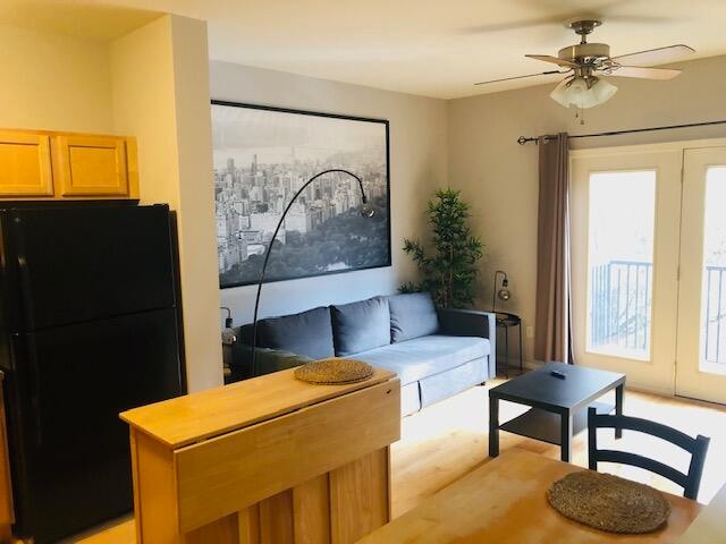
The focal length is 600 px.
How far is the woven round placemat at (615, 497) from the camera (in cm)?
157.2
